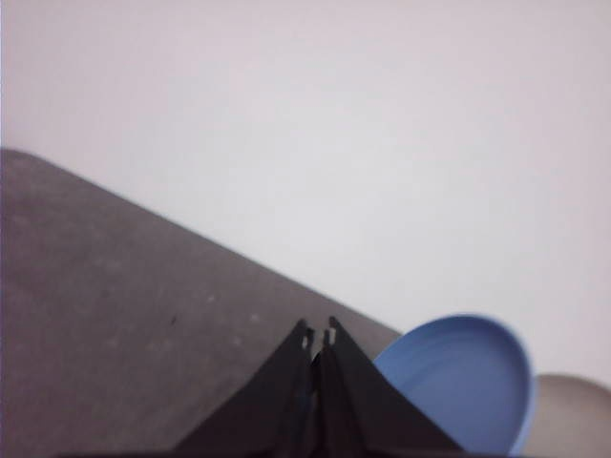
**camera to the blue plate located at (x=464, y=381) distance pls
Answer in mm.**
409 mm

**what depth is the surface at (x=514, y=388) at
Answer in mm.**
356 mm

**Is the surface at (x=95, y=366) located more distant from the camera compared to the surface at (x=134, y=324)?**
Nope

**How far from the camera would you say the surface at (x=73, y=260) is? Answer in mm.**
501 mm

